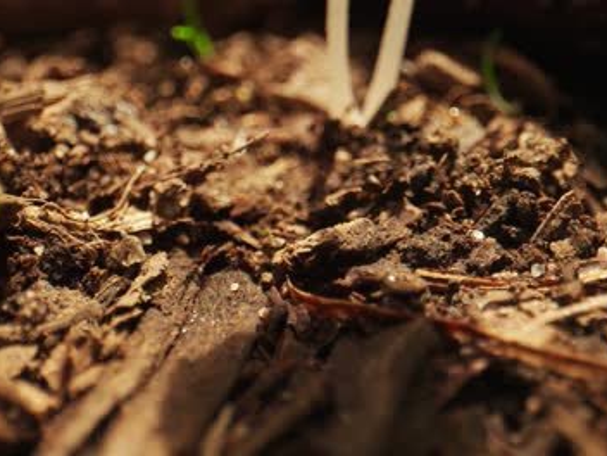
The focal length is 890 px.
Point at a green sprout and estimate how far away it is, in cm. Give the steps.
Pixel: (492, 75)
Edge pixels: (488, 37), (502, 111)
Apparent size = √((502 − 488)² + (111 − 37)²) = 75 px
True size ≈ 1.1 cm
Depth = focal length × true size / apparent size = 890 × 1.1 / 75 = 13.1 cm
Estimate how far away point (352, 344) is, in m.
0.100
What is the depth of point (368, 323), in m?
0.101
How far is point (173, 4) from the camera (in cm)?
14.8
